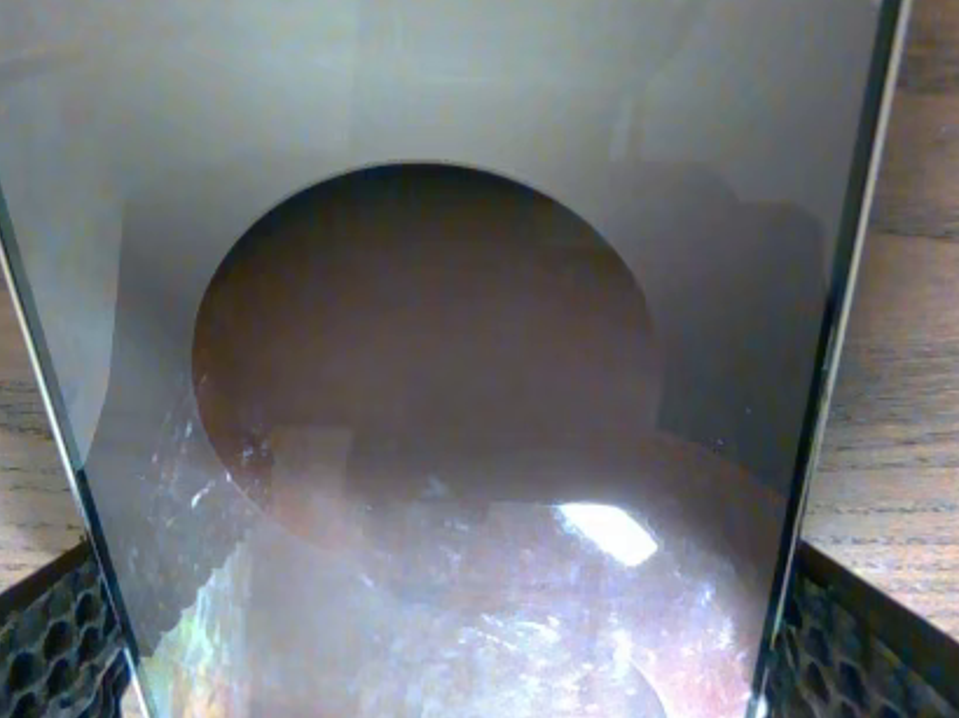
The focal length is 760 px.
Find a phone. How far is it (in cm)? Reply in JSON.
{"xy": [424, 155], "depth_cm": 7.0}
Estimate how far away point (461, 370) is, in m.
0.08
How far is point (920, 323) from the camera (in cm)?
8.1
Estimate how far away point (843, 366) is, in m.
0.08
